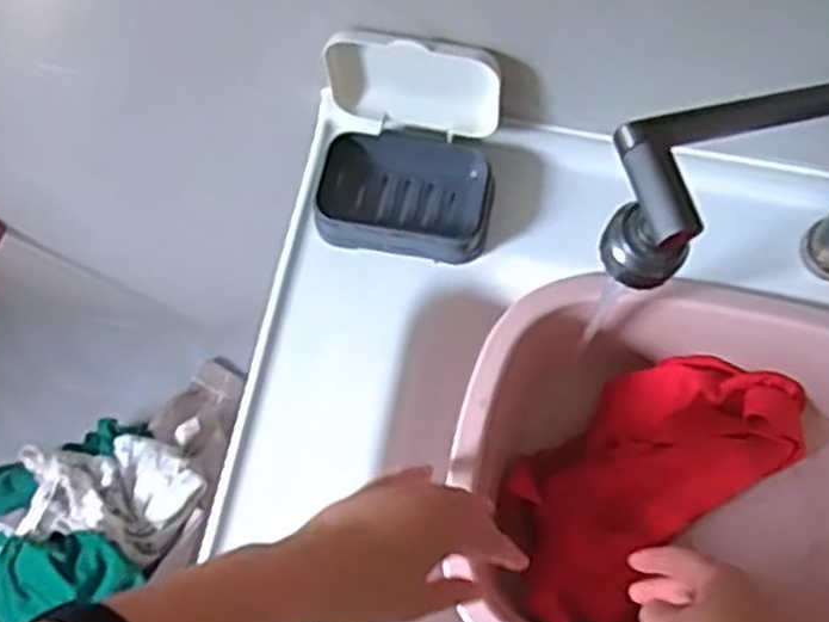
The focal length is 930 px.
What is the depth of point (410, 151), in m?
0.614
